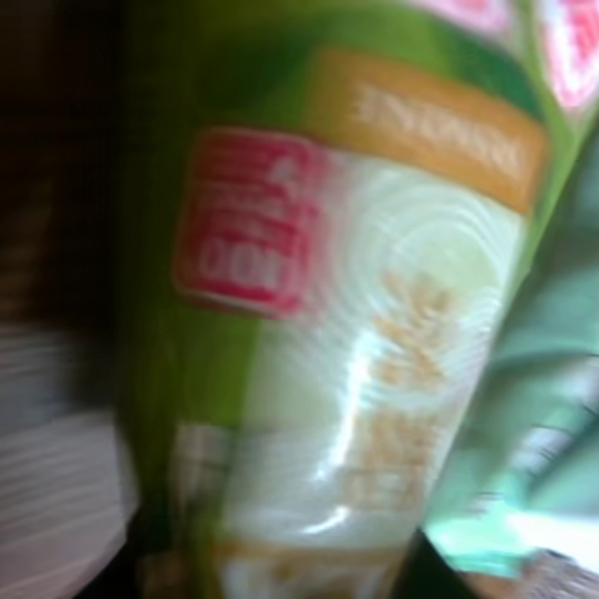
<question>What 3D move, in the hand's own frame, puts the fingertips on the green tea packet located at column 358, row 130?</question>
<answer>The hand-frame displacement from the fingertips to the green tea packet located at column 358, row 130 is 1.1 centimeters right, 6.3 centimeters up and 1.1 centimeters back.</answer>
